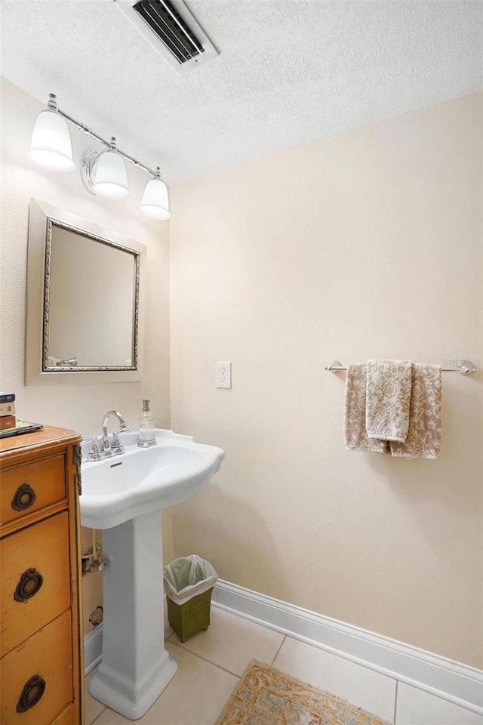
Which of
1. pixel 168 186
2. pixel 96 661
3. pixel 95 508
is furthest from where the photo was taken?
pixel 168 186

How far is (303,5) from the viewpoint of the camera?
0.88m

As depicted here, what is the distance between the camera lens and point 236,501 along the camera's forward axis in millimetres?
1604

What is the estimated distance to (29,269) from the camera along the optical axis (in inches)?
44.4

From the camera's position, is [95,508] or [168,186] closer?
[95,508]

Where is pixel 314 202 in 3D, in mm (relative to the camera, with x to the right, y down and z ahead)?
(311, -682, 1419)

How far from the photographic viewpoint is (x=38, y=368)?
1.15 metres

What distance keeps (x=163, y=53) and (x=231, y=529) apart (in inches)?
73.1

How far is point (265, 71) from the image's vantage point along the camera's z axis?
1.09 meters

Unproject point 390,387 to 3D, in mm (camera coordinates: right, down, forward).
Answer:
(536, 91, 1194)

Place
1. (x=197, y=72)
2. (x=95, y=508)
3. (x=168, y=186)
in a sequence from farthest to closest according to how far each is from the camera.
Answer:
(x=168, y=186) > (x=197, y=72) > (x=95, y=508)

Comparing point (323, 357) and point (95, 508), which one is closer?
point (95, 508)

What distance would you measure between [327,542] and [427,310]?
1024 millimetres

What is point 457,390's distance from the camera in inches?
46.6

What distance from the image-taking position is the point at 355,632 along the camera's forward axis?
52.8 inches

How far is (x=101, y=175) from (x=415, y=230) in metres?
1.20

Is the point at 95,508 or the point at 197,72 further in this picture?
the point at 197,72

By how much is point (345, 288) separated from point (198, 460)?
0.91 meters

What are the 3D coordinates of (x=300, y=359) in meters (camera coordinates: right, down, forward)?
(0.26, -0.01, 1.44)

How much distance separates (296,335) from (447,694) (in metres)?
1.41

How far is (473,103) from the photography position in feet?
3.81

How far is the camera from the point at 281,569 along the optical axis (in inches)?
59.1

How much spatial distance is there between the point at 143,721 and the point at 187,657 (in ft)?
0.87
